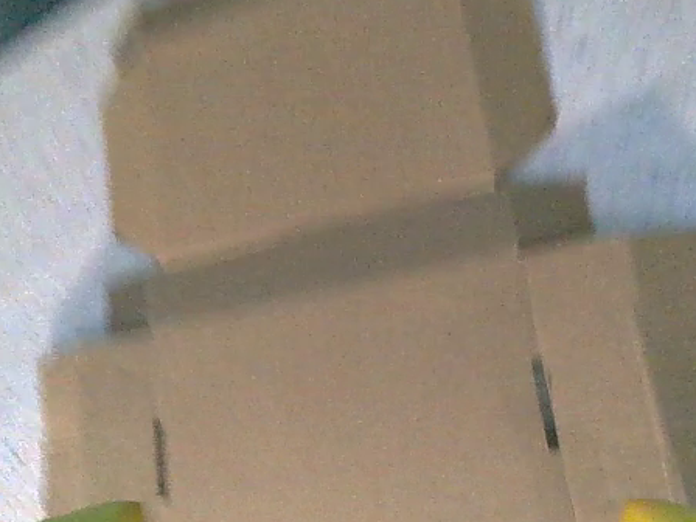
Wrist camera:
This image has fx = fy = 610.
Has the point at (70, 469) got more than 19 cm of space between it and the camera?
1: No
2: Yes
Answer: 2
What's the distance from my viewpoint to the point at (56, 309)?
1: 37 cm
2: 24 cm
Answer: 1
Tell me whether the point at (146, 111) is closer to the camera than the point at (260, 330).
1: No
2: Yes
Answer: 1
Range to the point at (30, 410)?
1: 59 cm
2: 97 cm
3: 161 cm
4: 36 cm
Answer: 4
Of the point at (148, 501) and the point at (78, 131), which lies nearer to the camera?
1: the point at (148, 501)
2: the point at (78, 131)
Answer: 1
